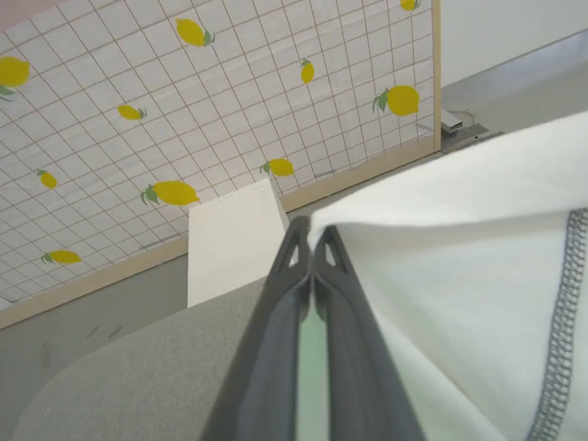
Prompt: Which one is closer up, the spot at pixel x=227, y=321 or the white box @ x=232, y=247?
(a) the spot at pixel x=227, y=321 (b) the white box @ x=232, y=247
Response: a

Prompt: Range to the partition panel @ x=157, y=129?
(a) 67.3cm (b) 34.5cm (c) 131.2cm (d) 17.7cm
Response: a

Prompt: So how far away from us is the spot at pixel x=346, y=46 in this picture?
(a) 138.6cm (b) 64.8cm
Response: b

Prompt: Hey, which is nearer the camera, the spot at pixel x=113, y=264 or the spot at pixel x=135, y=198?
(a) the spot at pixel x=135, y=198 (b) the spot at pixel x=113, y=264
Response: a

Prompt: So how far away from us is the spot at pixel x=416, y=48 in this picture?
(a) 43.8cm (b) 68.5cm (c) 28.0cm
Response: b

